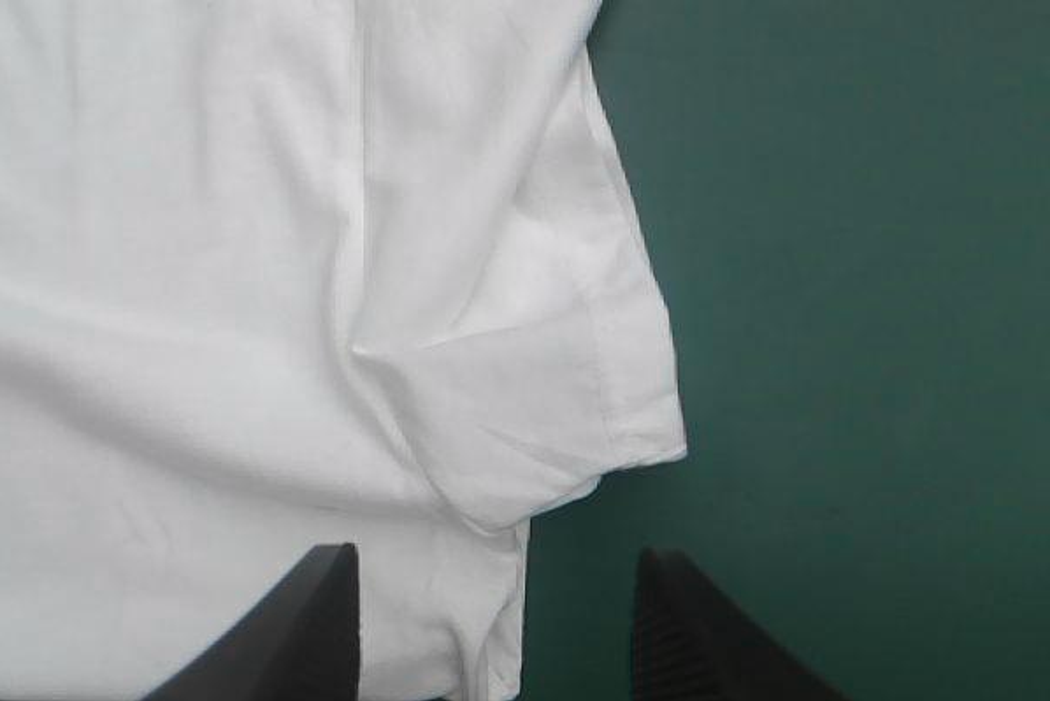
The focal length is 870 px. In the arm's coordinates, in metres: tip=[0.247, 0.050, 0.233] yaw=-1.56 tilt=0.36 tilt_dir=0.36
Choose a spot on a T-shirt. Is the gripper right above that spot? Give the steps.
T-shirt: at (290, 280)
Going straight down, the gripper lands at: (545, 485)
Offset right in the picture ~ -0.083 m
Offset up in the picture ~ 0.059 m
Picture right, in the arm's axes = (cos(yaw), sin(yaw)) = (cos(-1.56), sin(-1.56)) = (0.011, -1.000)
Picture up, in the arm's axes = (-sin(yaw), cos(yaw)) = (1.000, 0.011)
Move = offset right * picture right + offset up * picture up = -0.083 * (0.011, -1.000) + 0.059 * (1.000, 0.011) = (0.058, 0.084) m
New position = tip + move = (0.247, 0.050) + (0.058, 0.084) = (0.305, 0.134) m
Length of the move = sqrt(0.058**2 + 0.084**2) = 0.102 m
Lined up (within 0.02 m)? 0.102 >= 0.02, so no
